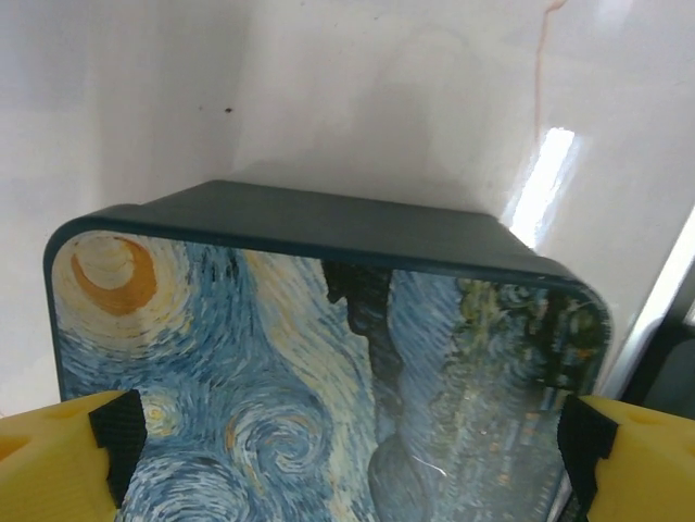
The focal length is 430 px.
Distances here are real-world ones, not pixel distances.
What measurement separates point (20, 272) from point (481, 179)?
0.647 ft

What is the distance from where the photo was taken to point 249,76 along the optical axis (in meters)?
0.151

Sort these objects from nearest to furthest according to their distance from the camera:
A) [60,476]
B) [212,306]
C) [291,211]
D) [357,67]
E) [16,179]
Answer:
[60,476]
[212,306]
[291,211]
[357,67]
[16,179]

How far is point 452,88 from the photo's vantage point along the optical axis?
0.146 m

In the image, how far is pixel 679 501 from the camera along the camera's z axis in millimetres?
62

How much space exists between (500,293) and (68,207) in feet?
0.559

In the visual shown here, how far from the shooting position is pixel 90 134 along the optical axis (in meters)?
0.163

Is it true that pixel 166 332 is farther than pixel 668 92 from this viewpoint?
No

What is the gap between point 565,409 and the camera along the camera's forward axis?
92 millimetres

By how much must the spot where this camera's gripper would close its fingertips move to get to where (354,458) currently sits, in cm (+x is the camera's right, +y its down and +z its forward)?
(0.1, 1.6, 1.2)

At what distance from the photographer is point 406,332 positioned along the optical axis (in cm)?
9.4

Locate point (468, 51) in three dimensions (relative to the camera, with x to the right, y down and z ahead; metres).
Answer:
(0.041, -0.070, 0.142)

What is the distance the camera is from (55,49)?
6.06 inches

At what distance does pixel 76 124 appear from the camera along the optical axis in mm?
162

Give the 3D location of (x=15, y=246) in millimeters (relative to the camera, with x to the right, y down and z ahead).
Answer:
(-141, -6, 181)

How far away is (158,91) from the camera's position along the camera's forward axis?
155 millimetres

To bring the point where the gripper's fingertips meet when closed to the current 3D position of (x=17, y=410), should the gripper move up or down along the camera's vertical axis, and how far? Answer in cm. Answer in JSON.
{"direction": "down", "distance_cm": 4.0}

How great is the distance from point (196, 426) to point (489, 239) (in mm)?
91

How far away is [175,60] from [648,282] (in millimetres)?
194

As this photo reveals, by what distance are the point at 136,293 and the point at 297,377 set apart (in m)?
0.041

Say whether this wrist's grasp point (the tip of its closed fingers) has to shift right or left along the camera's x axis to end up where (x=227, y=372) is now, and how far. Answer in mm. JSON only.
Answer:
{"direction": "left", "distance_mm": 29}

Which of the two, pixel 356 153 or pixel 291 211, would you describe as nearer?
pixel 291 211

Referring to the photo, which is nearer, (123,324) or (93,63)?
(123,324)

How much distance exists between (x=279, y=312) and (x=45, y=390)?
17.8 cm

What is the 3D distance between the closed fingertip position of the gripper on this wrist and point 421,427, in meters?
0.020

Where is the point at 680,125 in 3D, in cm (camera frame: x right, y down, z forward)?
(11.4, -4.6, 14.3)

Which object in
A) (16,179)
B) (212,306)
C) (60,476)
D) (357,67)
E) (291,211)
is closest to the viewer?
(60,476)
